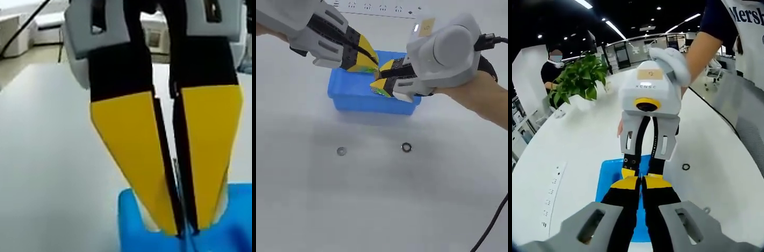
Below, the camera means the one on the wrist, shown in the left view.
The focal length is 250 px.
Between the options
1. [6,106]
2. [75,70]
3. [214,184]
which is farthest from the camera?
[6,106]

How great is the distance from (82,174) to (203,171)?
8.31 inches

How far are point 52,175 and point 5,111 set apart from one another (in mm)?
211

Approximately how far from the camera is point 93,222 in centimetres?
21.1

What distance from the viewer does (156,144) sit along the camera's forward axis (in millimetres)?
76

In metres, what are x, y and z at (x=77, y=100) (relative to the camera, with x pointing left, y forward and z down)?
(0.089, 0.437, -0.047)

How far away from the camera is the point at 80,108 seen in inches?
16.11

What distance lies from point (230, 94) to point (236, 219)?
15.8 cm

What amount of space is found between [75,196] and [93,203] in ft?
0.07

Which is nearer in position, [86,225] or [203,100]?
[203,100]

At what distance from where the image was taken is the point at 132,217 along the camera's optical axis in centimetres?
17.1

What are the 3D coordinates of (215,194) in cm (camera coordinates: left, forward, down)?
(-2.8, 7.2, 2.2)

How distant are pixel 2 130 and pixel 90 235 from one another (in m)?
0.24

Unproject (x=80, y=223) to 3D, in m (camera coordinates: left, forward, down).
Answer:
(0.045, 0.210, 0.085)

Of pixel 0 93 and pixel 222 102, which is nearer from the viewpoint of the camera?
pixel 222 102

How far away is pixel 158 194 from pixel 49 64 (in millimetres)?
656

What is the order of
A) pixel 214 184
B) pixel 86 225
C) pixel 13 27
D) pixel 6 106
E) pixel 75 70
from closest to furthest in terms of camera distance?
pixel 214 184, pixel 75 70, pixel 86 225, pixel 6 106, pixel 13 27

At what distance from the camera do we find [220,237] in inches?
7.41

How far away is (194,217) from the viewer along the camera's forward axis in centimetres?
7.2

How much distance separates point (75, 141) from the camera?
325mm

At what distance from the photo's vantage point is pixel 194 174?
7.4 cm

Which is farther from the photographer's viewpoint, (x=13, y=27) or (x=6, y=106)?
(x=13, y=27)

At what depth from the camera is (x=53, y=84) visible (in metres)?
0.51
